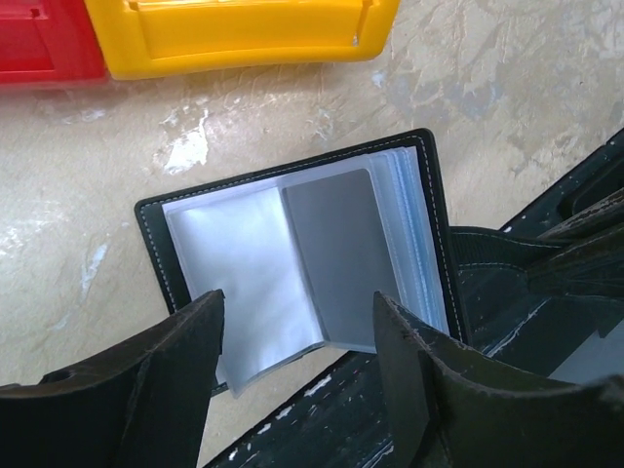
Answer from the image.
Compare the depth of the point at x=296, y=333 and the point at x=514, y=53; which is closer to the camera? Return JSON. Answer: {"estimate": "point at x=296, y=333"}
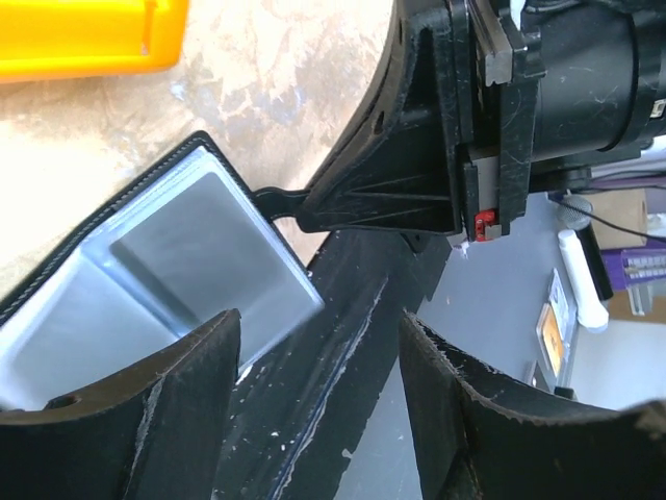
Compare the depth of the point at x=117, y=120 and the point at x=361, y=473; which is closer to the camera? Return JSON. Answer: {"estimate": "point at x=117, y=120"}
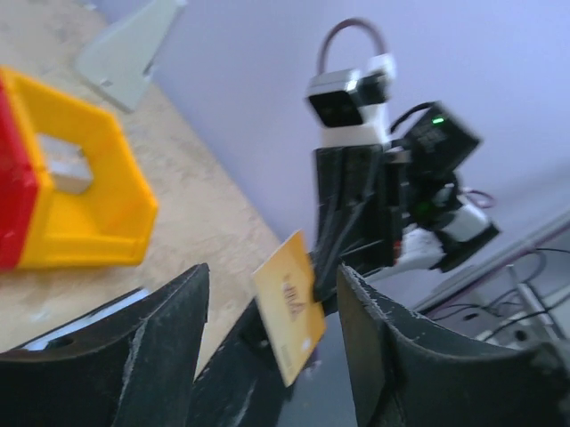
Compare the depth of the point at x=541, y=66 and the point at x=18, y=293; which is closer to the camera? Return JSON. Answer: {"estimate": "point at x=18, y=293"}
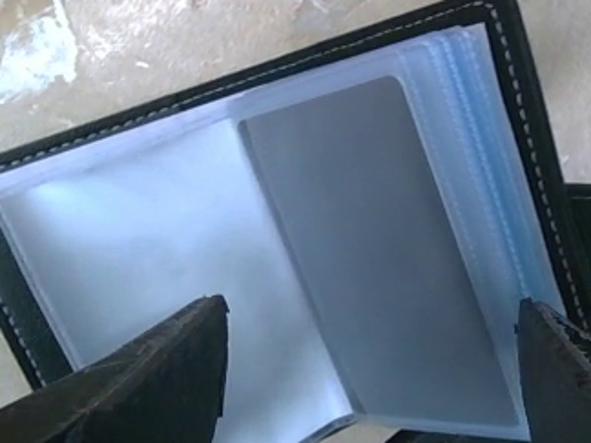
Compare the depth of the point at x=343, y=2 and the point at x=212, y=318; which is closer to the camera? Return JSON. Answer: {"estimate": "point at x=212, y=318"}
